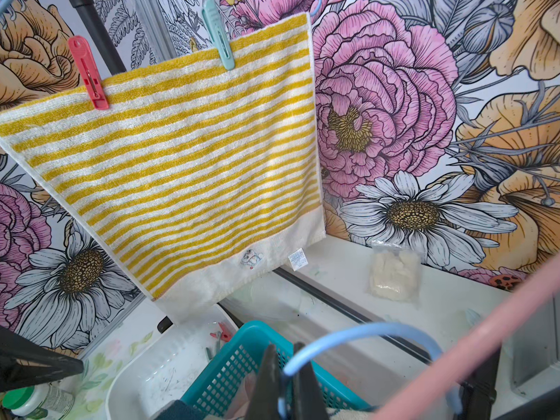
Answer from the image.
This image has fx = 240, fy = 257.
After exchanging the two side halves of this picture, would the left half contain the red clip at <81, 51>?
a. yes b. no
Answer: b
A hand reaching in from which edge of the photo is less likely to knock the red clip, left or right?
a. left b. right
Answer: b
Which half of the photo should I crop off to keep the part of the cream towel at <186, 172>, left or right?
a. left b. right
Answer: b
